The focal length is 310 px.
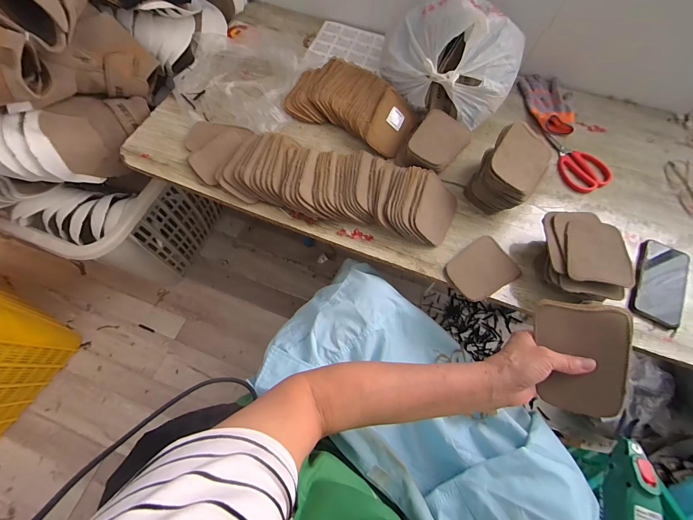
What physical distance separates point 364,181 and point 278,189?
15.7 centimetres

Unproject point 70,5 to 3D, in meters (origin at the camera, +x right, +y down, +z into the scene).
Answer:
(-0.444, -0.410, 0.502)

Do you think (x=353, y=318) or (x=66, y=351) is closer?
(x=353, y=318)

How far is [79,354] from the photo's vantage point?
1004 millimetres

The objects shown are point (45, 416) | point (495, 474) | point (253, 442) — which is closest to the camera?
point (253, 442)

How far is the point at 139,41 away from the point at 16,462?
3.902ft

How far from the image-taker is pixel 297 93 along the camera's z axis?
0.69m

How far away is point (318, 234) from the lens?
58.3 centimetres

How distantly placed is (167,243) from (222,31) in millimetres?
582

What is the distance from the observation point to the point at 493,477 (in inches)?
18.06

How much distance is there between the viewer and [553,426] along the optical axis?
1.00 m

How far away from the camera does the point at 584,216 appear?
54.3cm

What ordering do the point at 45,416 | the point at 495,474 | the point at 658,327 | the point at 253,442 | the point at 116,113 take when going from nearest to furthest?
the point at 253,442
the point at 495,474
the point at 658,327
the point at 116,113
the point at 45,416

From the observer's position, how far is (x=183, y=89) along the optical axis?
2.261 ft

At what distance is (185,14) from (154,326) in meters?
0.89

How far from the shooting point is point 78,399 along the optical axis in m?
0.95

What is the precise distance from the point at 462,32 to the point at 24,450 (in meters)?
1.55

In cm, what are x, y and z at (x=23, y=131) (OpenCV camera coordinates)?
(-57.6, -22.8, 55.6)

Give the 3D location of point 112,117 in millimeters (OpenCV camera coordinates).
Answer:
(-499, -304, 667)

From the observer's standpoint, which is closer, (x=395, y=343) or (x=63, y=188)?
(x=395, y=343)

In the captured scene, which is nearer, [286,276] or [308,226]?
[308,226]

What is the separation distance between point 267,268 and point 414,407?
89.0 centimetres

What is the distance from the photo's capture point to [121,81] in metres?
0.64
